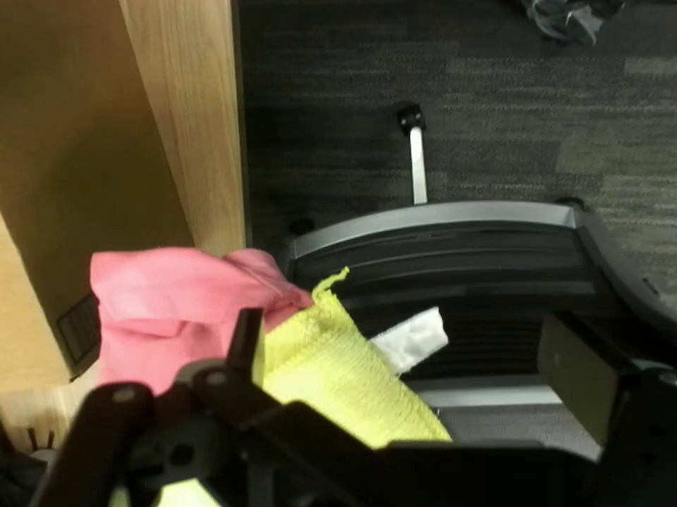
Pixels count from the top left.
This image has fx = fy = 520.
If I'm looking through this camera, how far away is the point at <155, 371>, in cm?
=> 26.6 cm.
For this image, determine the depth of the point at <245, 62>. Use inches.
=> 47.6 in.
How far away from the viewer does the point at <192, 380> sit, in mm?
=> 112 mm.
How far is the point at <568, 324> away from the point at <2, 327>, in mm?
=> 360 mm.
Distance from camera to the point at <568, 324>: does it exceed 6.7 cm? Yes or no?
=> Yes.
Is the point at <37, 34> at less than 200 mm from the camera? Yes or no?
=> No.
